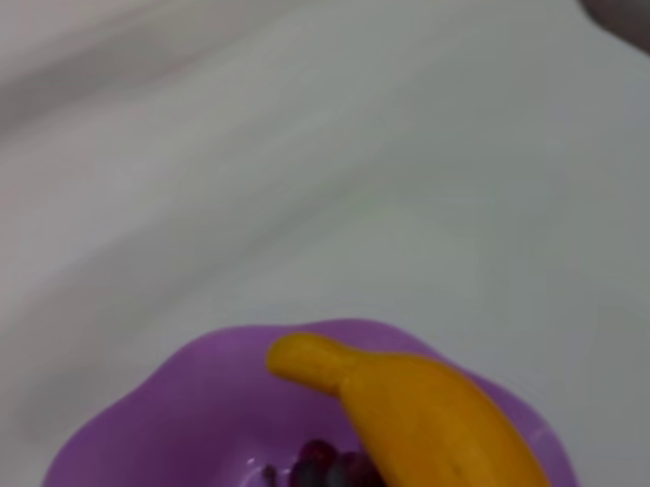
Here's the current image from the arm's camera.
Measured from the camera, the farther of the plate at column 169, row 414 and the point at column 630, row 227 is the point at column 630, row 227.
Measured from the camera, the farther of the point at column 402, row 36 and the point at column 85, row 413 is the point at column 402, row 36.
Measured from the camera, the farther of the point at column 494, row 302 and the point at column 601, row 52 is the point at column 601, row 52.
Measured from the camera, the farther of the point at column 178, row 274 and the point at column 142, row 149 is the point at column 142, row 149.
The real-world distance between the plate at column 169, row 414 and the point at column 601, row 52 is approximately forty centimetres.
